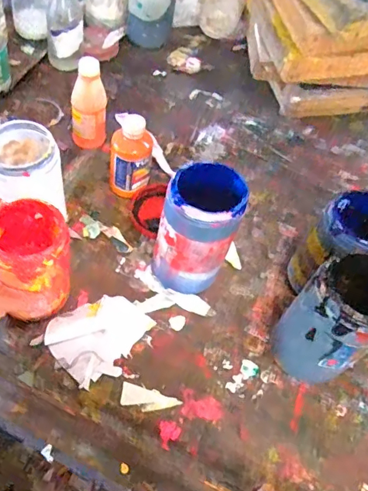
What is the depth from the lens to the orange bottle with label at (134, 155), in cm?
68.6
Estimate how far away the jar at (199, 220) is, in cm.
59.0
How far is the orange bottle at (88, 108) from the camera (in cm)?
73.4
